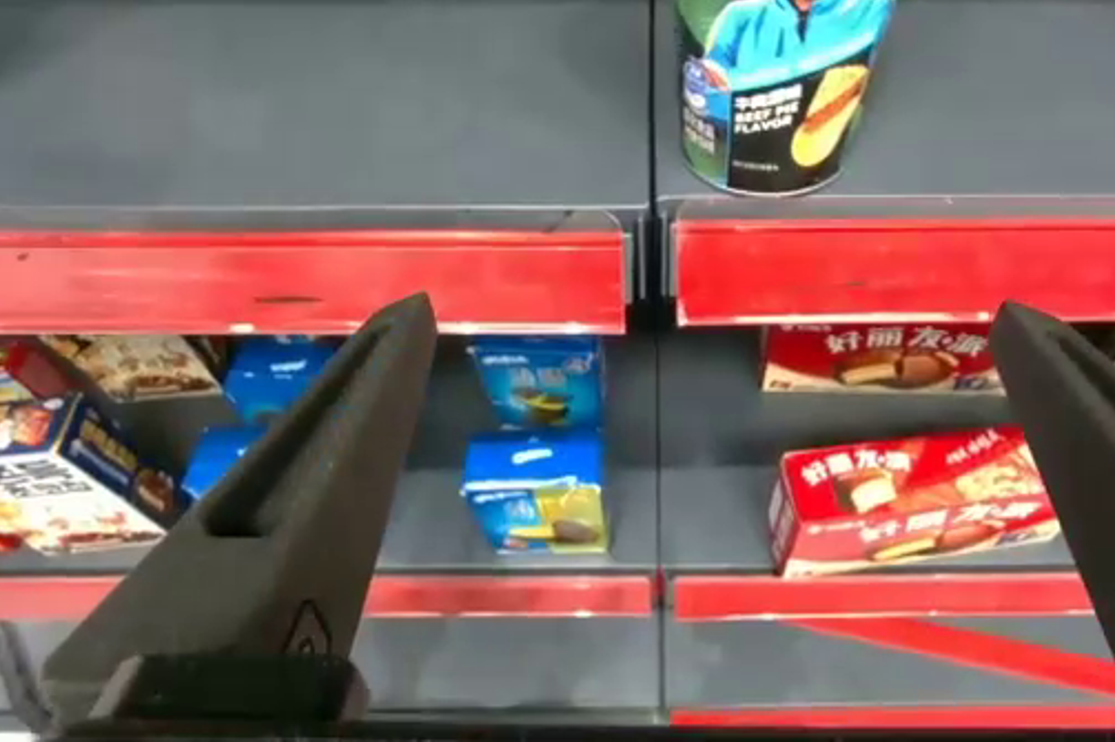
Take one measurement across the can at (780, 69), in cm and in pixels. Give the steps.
Real size ≈ 6.6 cm
Endpoints: (679, 69), (870, 69)
Size in pixels = 870 - 679 = 191 px
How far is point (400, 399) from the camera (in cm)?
10.5
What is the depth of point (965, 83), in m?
0.32
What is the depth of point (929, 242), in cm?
28.5
